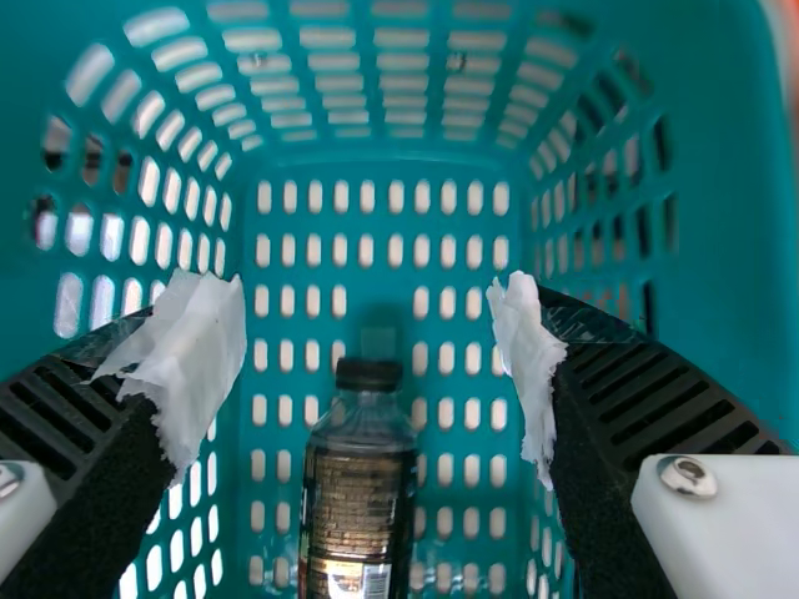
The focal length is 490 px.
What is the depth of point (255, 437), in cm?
33.4
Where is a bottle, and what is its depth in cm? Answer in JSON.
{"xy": [360, 499], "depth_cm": 25.9}
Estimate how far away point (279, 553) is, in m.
0.332
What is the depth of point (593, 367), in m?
0.094
